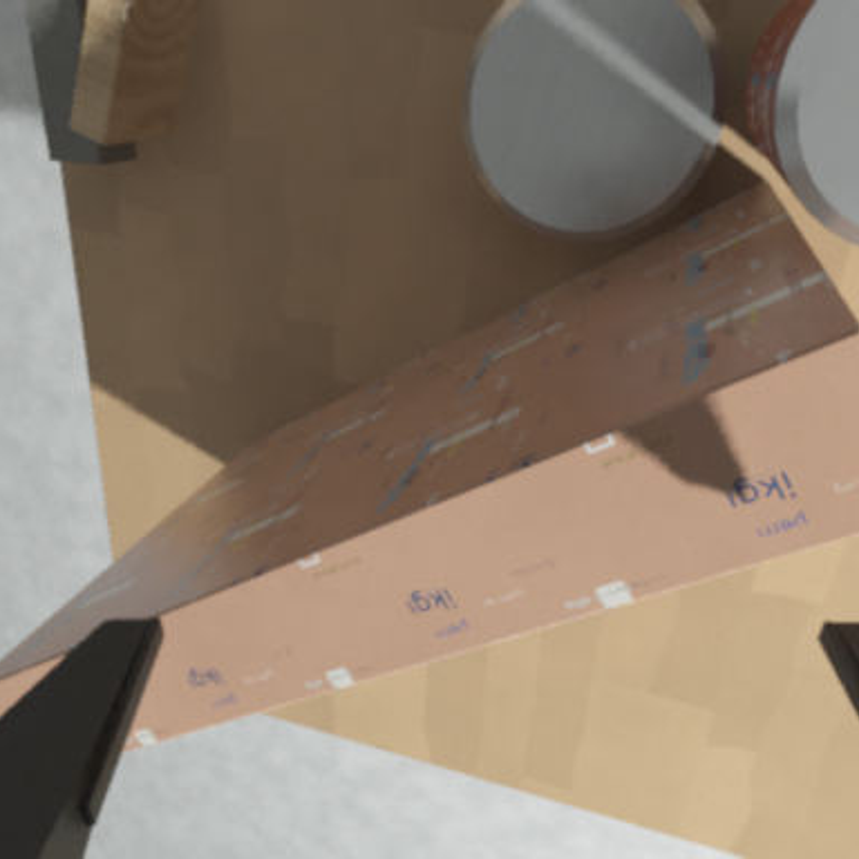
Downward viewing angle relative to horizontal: 60 degrees
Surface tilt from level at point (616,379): 90 degrees
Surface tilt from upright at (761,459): 90 degrees
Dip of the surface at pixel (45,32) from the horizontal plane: 0 degrees
